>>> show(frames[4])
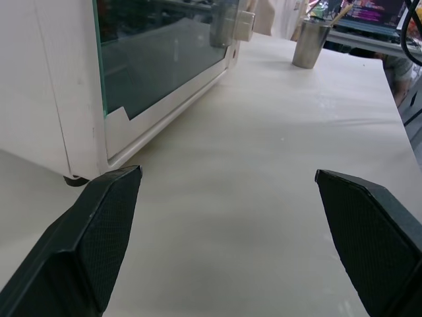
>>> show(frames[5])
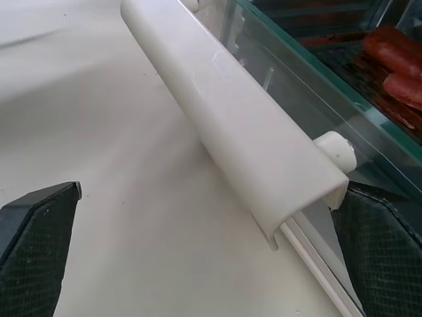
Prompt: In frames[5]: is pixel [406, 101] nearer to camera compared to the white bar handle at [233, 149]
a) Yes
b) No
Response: b

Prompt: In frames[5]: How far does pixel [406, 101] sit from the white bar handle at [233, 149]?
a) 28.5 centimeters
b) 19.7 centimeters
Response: b

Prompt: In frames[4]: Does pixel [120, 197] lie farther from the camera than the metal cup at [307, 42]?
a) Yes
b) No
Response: b

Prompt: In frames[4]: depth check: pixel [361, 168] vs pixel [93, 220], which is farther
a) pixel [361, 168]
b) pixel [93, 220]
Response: a

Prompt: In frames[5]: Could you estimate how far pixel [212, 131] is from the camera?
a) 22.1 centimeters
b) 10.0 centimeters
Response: b

